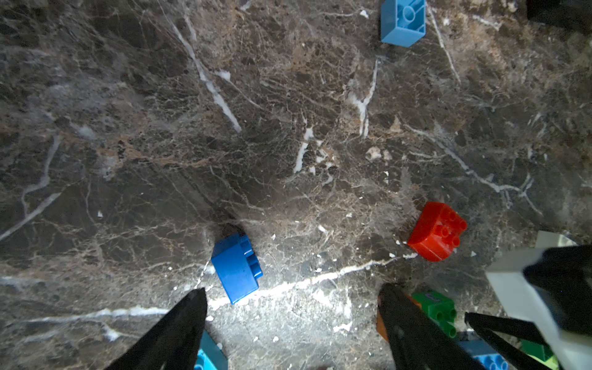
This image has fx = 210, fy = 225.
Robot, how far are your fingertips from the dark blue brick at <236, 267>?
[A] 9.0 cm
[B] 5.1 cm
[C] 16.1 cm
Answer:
[B]
